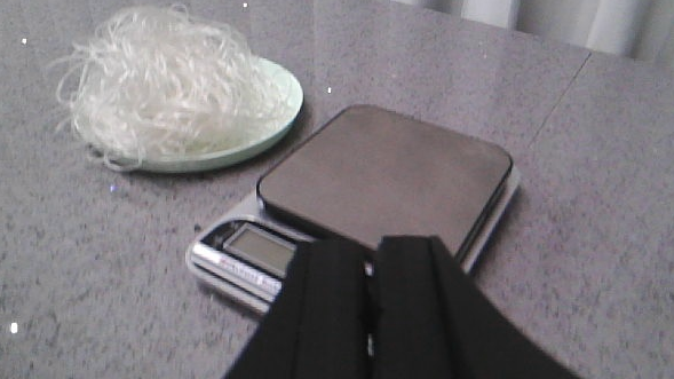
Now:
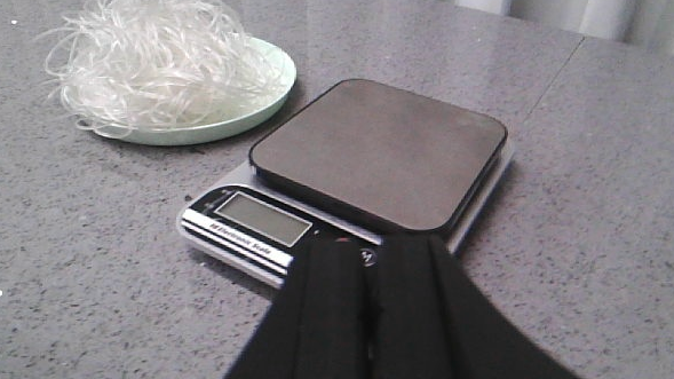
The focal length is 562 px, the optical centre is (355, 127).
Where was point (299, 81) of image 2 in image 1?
[306, 103]
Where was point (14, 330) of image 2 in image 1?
[31, 365]
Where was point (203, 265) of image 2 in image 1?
[212, 299]
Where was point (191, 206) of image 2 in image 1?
[201, 240]
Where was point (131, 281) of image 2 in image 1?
[142, 314]
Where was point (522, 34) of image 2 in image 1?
[528, 49]
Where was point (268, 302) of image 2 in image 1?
hidden
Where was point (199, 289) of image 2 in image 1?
[209, 323]
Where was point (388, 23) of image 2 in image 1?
[395, 38]
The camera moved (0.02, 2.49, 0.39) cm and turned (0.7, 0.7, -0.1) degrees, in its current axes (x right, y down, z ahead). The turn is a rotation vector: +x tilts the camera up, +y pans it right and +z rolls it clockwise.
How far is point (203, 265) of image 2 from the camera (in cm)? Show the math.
Match in image 1: (212, 299)
Lens distortion: small
With the camera's turn undone = (212, 299) rotated by (-0.7, -0.7, 0.1) degrees = (204, 307)
Shift in y = 307 − 265 = 42 px
Pixels from centre = 307 − 127 = 180 px
Depth = (focal length × move down − pixels from centre × move ahead) / shift = (562 × 2.49 − 180 × 0.39) / 42 = (1399.38 − 70.2) / 42 = 1329.18 / 42 = 31.6 cm
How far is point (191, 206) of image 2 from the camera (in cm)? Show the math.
Match in image 1: (201, 240)
Lens distortion: small
With the camera's turn undone = (201, 240) rotated by (-0.7, -0.7, 0.1) degrees = (193, 247)
Shift in y = 247 − 206 = 41 px
Pixels from centre = 247 − 127 = 120 px
Depth = (focal length × move down − pixels from centre × move ahead) / shift = (562 × 2.49 − 120 × 0.39) / 41 = (1399.38 − 46.8) / 41 = 1352.58 / 41 = 33.0 cm
